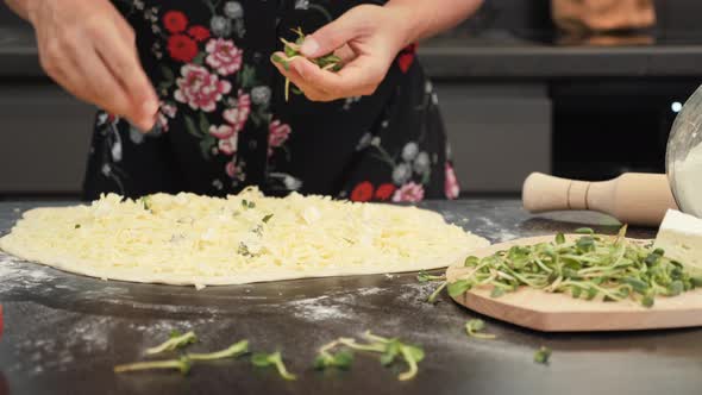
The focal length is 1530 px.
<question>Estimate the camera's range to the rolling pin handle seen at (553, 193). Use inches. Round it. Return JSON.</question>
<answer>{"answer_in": 70}</answer>
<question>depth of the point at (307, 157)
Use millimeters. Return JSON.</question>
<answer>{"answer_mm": 1985}</answer>
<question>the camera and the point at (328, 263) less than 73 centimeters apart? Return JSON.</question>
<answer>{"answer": false}</answer>
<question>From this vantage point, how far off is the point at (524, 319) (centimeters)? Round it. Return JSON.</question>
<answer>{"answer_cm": 137}</answer>
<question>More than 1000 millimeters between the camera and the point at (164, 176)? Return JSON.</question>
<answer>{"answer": true}</answer>
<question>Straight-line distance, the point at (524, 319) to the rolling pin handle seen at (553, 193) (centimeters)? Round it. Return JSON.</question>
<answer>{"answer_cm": 44}</answer>
